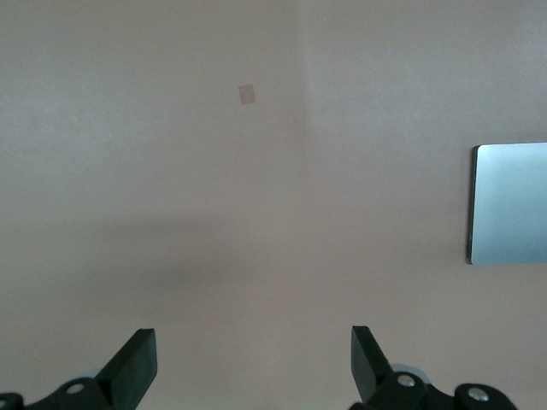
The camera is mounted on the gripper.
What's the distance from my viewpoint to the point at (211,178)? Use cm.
Depth: 56.5 centimetres.
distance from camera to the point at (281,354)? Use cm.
61.8 centimetres.
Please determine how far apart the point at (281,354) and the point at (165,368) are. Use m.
approx 0.223 metres
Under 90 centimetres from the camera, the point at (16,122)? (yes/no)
Yes
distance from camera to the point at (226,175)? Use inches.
Around 22.2 inches.
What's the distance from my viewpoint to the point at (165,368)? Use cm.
62.4 centimetres, roughly.
